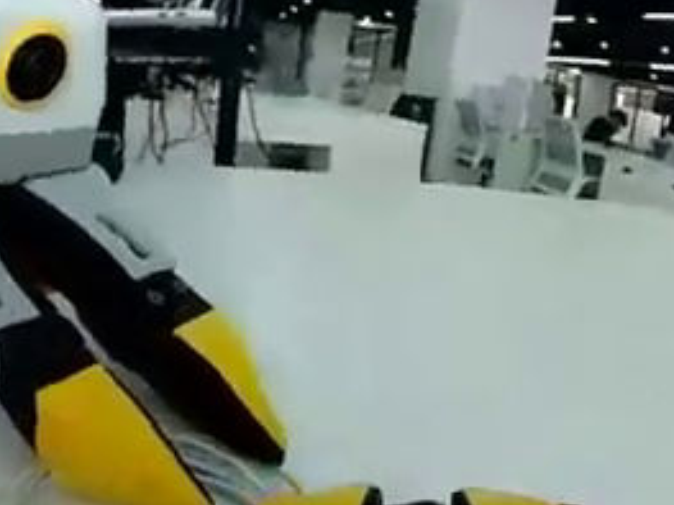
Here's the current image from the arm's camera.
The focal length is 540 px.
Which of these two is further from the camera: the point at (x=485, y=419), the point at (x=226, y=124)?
the point at (x=226, y=124)
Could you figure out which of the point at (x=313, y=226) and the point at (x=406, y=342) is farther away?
the point at (x=313, y=226)
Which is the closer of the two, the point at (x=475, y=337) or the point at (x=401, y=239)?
the point at (x=475, y=337)
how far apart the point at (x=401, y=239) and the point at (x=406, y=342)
180 mm
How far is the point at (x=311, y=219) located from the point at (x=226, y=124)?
478 mm
